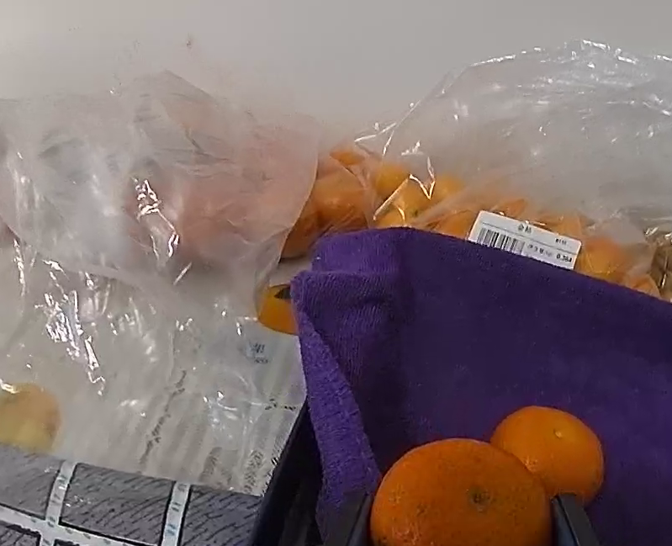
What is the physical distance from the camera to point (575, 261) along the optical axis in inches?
9.53

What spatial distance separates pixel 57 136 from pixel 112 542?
0.186 metres

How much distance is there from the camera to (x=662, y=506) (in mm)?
149

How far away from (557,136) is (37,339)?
281 mm

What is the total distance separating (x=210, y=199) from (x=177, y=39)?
194 mm

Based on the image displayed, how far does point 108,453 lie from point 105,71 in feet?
1.038

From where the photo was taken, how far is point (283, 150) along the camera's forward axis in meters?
0.272

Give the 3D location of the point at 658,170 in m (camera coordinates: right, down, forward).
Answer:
(0.192, -0.073, 0.272)

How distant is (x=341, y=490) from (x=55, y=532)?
9.9 centimetres

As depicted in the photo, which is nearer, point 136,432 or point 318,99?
point 136,432

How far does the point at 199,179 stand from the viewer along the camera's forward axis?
229mm

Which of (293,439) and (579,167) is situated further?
(579,167)

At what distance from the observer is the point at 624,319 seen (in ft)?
0.693

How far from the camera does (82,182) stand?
216 millimetres

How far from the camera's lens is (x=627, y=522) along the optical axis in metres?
0.144

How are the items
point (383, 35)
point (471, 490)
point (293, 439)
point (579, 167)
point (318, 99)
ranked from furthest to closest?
point (318, 99)
point (383, 35)
point (579, 167)
point (293, 439)
point (471, 490)

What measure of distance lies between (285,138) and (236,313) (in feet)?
0.420

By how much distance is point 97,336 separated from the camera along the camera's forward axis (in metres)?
0.188

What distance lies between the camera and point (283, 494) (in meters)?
0.127

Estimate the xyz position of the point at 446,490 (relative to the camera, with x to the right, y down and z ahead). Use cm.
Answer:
(2.1, 4.3, 9.5)

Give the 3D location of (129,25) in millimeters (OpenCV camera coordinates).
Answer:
(-165, -191, 341)

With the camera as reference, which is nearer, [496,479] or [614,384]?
[496,479]

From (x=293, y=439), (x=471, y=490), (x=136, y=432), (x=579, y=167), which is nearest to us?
(x=471, y=490)
